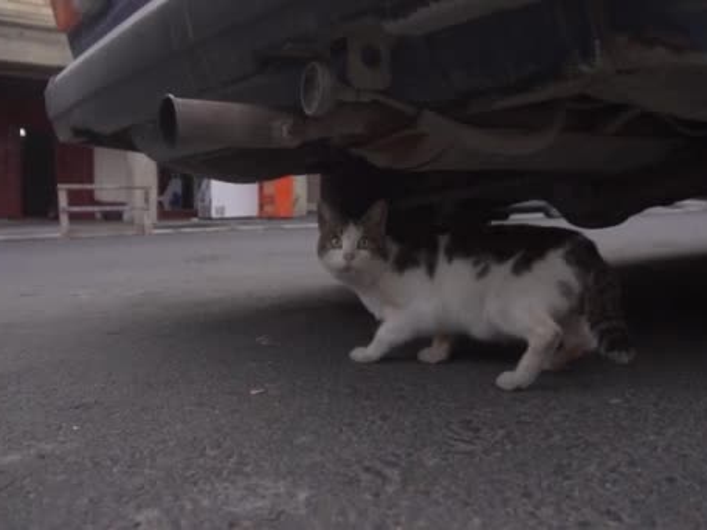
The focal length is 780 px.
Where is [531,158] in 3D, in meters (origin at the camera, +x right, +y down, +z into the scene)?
(0.47, -0.28, 2.06)

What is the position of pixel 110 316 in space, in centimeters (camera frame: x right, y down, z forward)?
(-99, 21, 318)

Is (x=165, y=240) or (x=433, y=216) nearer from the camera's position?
(x=433, y=216)

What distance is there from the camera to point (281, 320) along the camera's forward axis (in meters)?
2.95

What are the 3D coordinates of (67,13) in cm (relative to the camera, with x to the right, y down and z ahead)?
(-104, -92, 283)

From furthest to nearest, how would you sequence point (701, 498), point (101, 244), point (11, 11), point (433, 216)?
point (11, 11) → point (101, 244) → point (433, 216) → point (701, 498)

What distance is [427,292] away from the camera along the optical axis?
2146 millimetres

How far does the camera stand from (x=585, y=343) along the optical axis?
2.07m

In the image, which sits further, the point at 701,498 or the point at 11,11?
the point at 11,11

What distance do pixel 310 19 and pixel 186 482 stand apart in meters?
0.97

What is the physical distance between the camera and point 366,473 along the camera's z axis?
4.58ft

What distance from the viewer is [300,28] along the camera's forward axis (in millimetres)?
1686

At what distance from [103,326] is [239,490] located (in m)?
1.80

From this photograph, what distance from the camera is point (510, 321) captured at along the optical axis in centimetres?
197

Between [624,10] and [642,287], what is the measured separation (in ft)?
8.48

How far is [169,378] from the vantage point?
210cm

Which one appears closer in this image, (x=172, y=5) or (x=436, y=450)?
(x=436, y=450)

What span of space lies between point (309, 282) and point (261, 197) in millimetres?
10433

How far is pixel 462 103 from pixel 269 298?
212 cm

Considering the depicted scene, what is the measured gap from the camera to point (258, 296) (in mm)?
3651

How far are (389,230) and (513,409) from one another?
806 millimetres

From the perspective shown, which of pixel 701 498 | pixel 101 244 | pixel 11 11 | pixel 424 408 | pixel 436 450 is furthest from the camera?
pixel 11 11

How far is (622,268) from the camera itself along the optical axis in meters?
4.49
